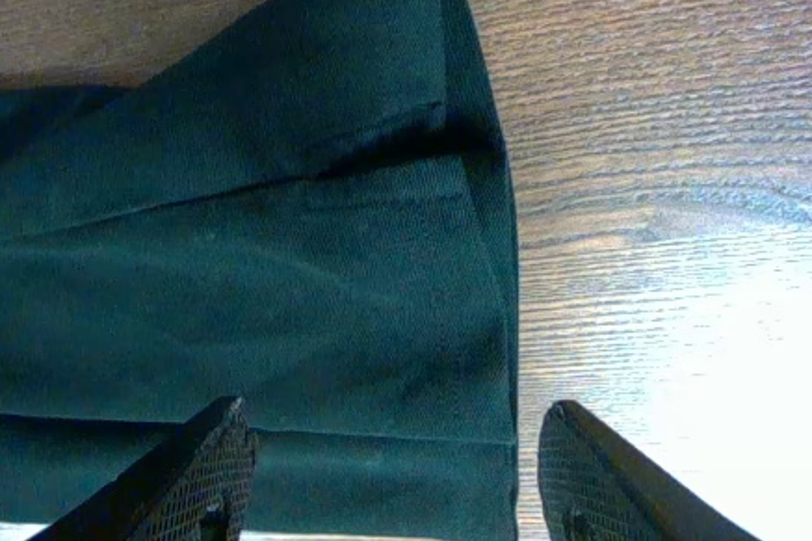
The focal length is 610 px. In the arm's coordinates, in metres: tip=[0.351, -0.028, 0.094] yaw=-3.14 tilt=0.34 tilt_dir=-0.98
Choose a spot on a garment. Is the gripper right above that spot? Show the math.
Garment: pixel (104, 255)
Where the gripper would land: (454, 279)
Gap right in the image ≈ -0.120 m
Gap up in the image ≈ 0.001 m
Image right, in the arm's axes = (cos(yaw), sin(yaw)) = (cos(-3.14), sin(-3.14)) = (-1.000, -0.002)
Image up, in the arm's axes = (-sin(yaw), cos(yaw)) = (0.002, -1.000)
Move = gap right × image right + gap up × image up = -0.120 × (-1.000, -0.002) + 0.001 × (0.002, -1.000) = (0.120, -0.001) m
New position = tip + move = (0.351, -0.028) + (0.120, -0.001) = (0.471, -0.029) m
Length of the move = √(0.120² + (-0.001)²) = 0.120 m
Lined up (within 0.02 m)? 0.120 ≥ 0.02, so no
